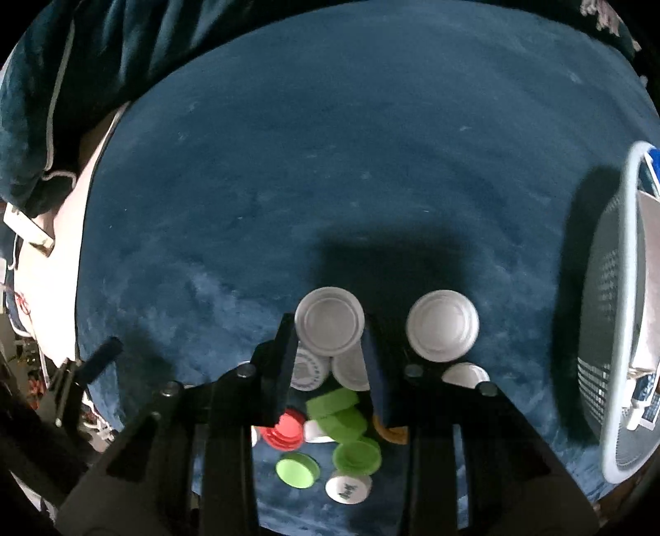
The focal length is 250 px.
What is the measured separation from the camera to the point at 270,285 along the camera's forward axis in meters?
0.18

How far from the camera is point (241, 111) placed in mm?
208

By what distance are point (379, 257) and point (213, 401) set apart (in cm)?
13.0

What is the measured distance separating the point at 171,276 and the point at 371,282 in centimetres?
17.5

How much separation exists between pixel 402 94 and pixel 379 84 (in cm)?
2.4

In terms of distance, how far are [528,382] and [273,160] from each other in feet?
0.86

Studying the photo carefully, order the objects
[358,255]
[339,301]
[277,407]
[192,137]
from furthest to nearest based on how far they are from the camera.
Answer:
[192,137] > [358,255] > [339,301] > [277,407]

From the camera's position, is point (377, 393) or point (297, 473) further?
point (297, 473)

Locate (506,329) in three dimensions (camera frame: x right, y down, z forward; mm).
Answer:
(122, 43, 136)

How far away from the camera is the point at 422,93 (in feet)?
0.56

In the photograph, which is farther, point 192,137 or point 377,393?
point 192,137

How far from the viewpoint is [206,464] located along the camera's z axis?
0.04 m

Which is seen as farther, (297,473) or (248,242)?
(248,242)

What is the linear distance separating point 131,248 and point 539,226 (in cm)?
38.3

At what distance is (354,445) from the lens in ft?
0.38

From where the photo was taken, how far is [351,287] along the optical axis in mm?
166

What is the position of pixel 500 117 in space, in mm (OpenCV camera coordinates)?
(150, -128, 153)

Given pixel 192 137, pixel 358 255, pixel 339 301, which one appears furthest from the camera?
pixel 192 137

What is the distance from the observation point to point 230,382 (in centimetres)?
7.5

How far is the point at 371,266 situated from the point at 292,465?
0.15m

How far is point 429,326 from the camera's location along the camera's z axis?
13.1 centimetres

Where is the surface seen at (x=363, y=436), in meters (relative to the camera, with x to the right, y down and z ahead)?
(0.022, 0.098, 0.122)

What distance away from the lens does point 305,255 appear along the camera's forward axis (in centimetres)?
17.6
